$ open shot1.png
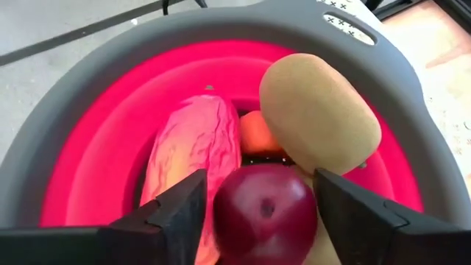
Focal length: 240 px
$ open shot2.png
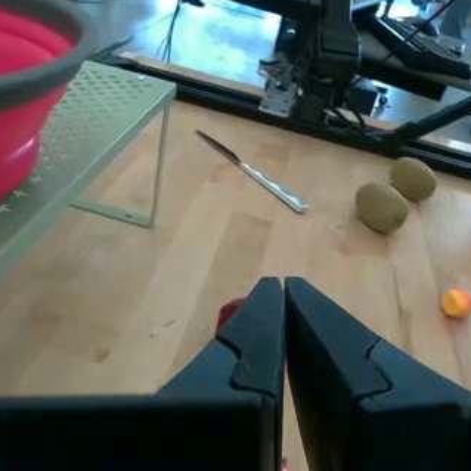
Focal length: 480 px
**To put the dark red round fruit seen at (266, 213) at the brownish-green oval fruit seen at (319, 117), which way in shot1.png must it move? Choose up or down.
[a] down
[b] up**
[b] up

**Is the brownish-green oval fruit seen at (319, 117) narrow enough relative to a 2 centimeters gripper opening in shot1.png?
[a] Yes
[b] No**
[b] No

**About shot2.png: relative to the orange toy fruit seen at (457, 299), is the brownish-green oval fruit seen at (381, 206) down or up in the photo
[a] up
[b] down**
[a] up

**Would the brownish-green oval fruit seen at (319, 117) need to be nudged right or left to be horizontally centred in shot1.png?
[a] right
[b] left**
[b] left

